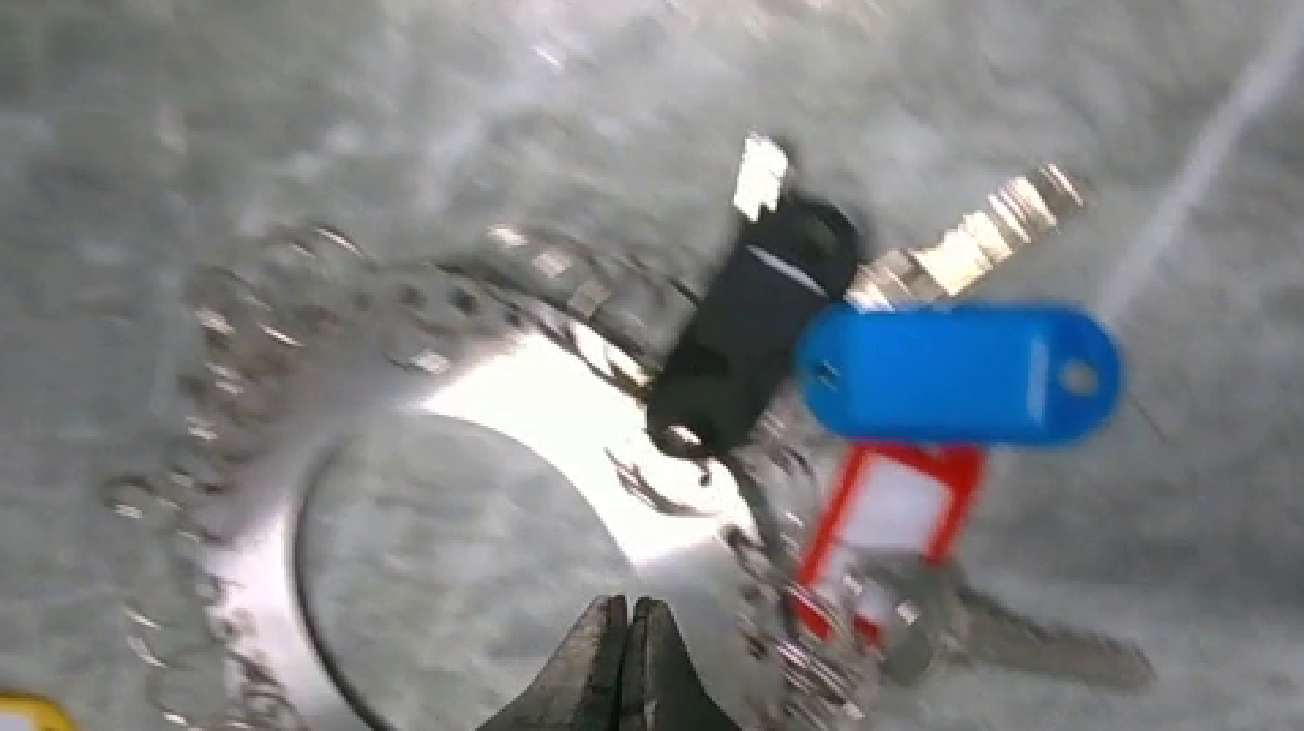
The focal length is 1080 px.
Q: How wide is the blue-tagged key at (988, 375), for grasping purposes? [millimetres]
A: ~21 millimetres.
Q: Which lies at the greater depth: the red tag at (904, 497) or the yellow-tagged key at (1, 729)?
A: The yellow-tagged key.
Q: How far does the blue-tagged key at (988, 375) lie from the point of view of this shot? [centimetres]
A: ~16.5 centimetres.
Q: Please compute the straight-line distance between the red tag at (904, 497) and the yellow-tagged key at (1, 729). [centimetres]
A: ~26.1 centimetres.
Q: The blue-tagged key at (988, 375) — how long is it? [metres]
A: ~0.049 metres.
